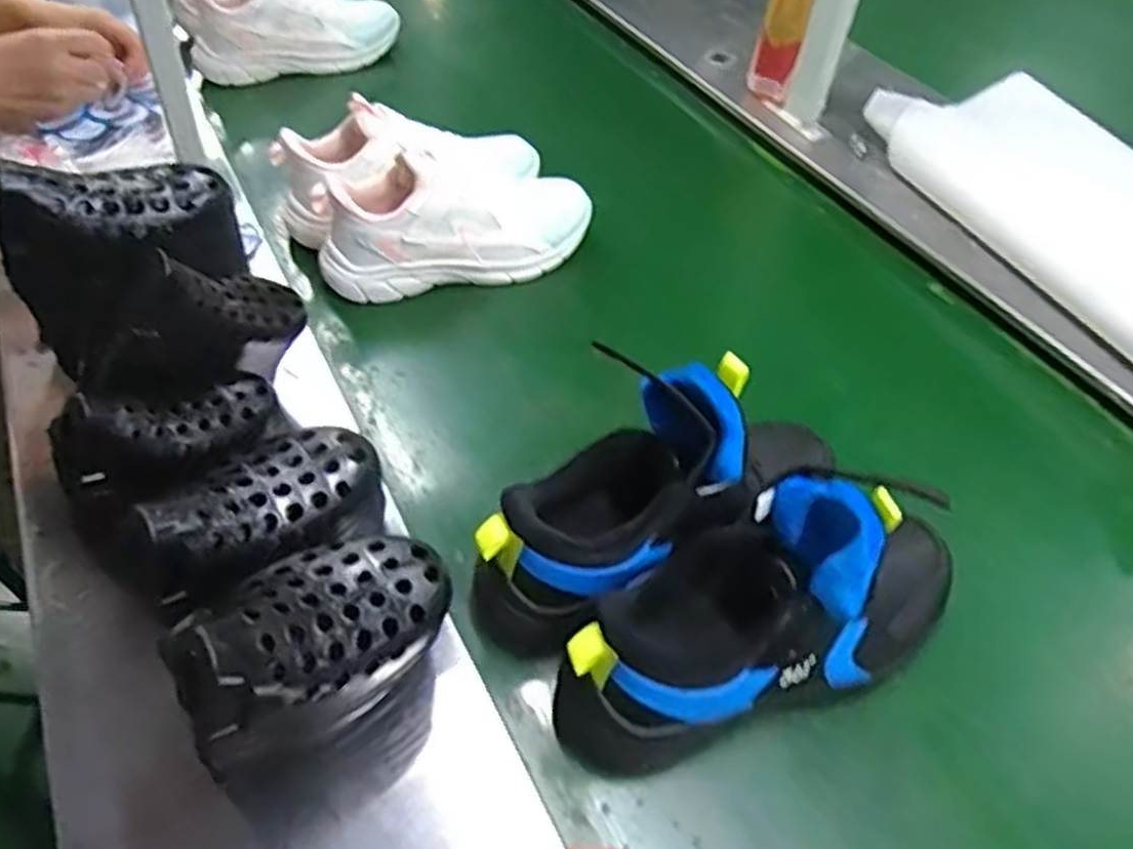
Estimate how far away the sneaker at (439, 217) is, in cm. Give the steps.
Opposite edges: (319, 247), (592, 205)
True size across the view ~ 26.4 cm
Size in pixels = sqrt((592 - 319)**2 + (247 - 205)**2) = 276 px
Focal length ~ 820 px
Depth = focal length * true size / size in pixels = 820 * 26.4 / 276 = 78.4 cm
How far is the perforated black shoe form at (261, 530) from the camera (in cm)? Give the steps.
Opposite edges: (119, 573), (380, 463)
True size across the view ~ 16.4 cm
Size in pixels = sqrt((380 - 119)**2 + (573 - 463)**2) = 283 px
Depth = focal length * true size / size in pixels = 820 * 16.4 / 283 = 47.5 cm
